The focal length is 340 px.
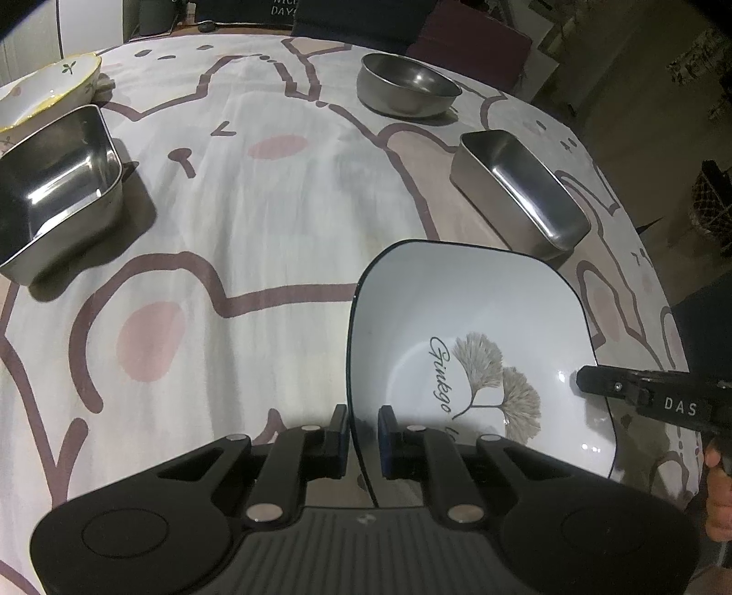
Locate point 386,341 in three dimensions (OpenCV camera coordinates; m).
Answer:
(0.011, 0.004, 0.181)

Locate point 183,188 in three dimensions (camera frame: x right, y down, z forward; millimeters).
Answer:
(-127, -102, 199)

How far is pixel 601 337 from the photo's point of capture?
278 mm

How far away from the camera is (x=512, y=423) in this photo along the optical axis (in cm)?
20.6

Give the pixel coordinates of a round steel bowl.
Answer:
[406,84]

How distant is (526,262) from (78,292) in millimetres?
288

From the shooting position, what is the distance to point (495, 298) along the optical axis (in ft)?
0.697

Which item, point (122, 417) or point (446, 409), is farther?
point (446, 409)

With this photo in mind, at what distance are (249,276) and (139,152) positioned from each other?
156 millimetres

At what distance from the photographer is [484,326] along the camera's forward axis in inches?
8.47

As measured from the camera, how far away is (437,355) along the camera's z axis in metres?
0.203

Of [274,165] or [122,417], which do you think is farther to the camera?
[274,165]

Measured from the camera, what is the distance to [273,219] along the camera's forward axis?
212mm

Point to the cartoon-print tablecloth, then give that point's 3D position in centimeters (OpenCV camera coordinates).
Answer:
(274,228), at (-5.9, -6.9, 21.0)

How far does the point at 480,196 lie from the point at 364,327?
0.183 metres

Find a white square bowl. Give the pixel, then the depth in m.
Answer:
[457,311], 0.207 m

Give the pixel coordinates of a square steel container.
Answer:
[55, 182]

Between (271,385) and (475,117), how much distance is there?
412 mm

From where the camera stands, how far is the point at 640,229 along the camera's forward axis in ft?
5.711

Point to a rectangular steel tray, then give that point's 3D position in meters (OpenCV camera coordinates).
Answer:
(522, 192), at (0.164, -0.148, 0.308)

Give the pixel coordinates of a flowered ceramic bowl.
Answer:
(50, 87)

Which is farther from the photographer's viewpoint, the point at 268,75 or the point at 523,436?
the point at 268,75

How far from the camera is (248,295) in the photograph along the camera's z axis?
0.617ft
